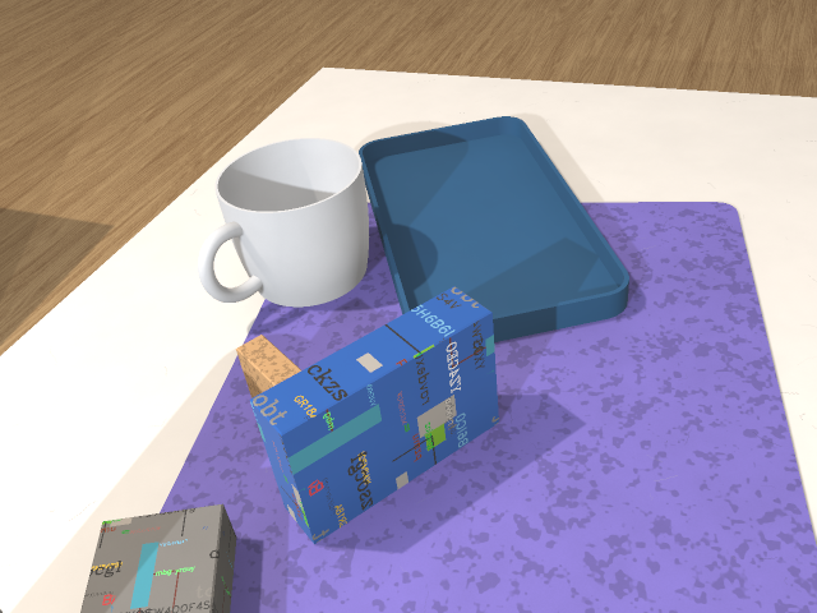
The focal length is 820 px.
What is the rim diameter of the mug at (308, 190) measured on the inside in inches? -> 4
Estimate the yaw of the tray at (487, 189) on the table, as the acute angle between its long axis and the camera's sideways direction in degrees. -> 80
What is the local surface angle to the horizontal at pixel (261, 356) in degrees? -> 0
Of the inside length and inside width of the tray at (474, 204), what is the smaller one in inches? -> 5
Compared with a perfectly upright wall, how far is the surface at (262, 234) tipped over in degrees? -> 1
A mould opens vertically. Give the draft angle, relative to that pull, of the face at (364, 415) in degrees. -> 0
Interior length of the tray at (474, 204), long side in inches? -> 10
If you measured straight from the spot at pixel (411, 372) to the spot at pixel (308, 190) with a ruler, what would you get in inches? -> 10
